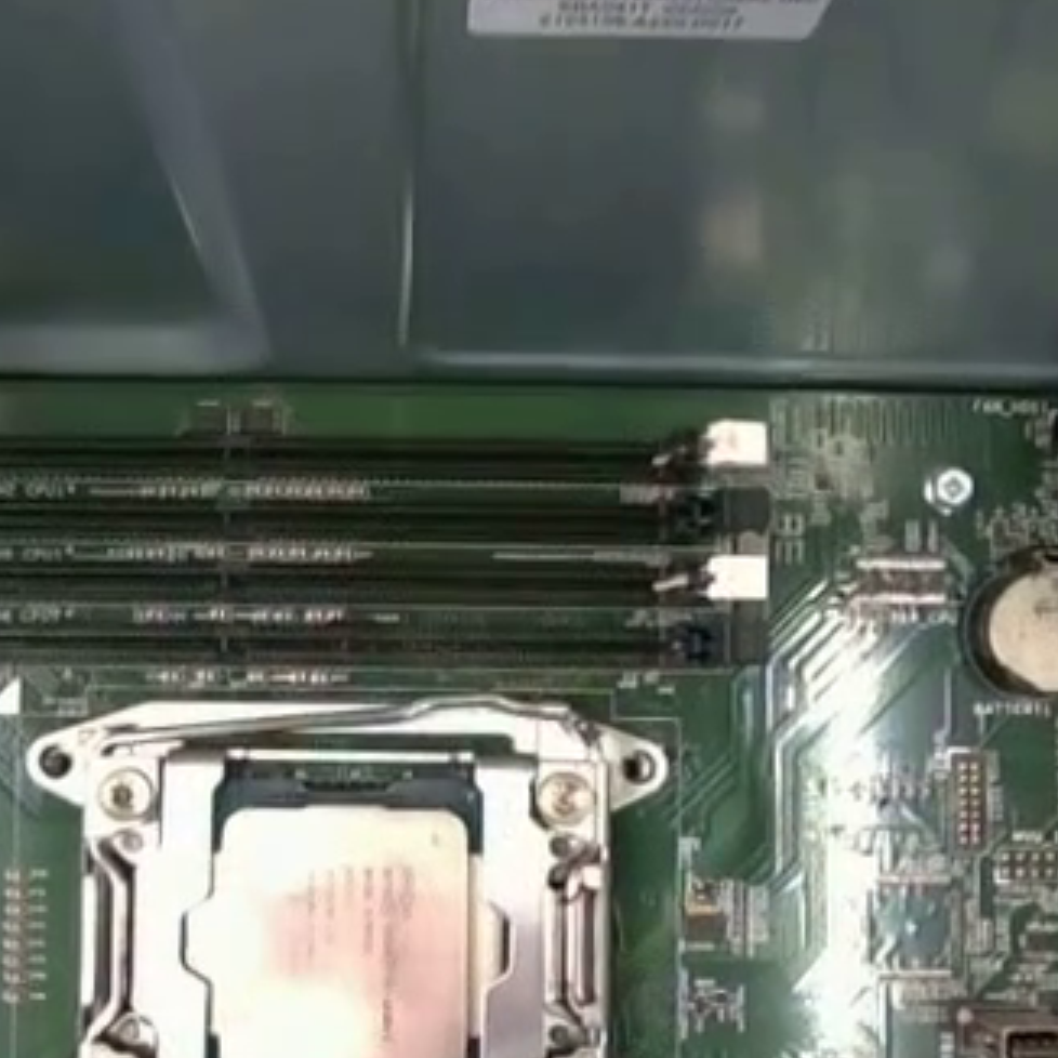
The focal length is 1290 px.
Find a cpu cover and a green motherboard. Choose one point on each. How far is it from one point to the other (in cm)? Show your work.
Cpu cover: pixel (128, 959), depth ≈ 20.2 cm
Green motherboard: pixel (900, 861), depth ≈ 21.0 cm
Difference across the image ≈ 12.5 cm
Depth difference = 21.0 - 20.2 = 0.8 cm
Distance = √(difference across the image² + depth difference²) = √(12.5² + 0.8²) = 12.5 cm
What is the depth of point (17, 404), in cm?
21.0
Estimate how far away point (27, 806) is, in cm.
20.7
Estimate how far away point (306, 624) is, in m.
0.208
